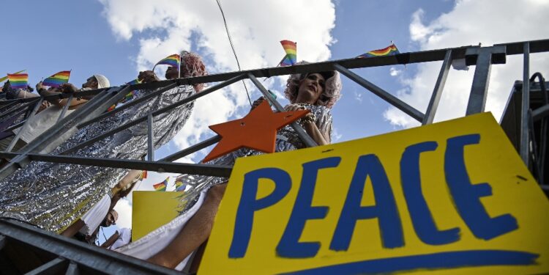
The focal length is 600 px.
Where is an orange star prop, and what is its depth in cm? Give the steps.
Position in the image: (252, 130)
Edges: (202, 160), (308, 110)
Size in the image = sqrt((308 - 202)^2 + (160 - 110)^2) = 117 px
Actual size: about 49.5 cm
Distance = focal length * actual size / size in the image = 600 * 49.5 / 117 = 253.8 cm
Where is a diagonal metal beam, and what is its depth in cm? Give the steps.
Position in the image: (154, 113)
Edges: (61, 154), (242, 76)
Size in the image = sqrt((242 - 61)^2 + (154 - 76)^2) = 197 px
Actual size: about 106.1 cm
Distance = focal length * actual size / size in the image = 600 * 106.1 / 197 = 323.1 cm
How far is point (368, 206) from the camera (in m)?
1.818
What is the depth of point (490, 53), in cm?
241.8
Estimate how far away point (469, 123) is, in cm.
194.6
